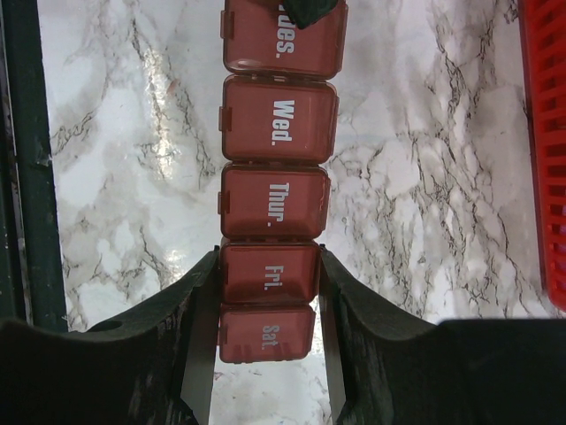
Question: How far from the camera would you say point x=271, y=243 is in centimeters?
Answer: 13

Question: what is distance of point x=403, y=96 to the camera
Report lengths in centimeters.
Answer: 26

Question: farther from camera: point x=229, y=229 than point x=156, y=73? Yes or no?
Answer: no

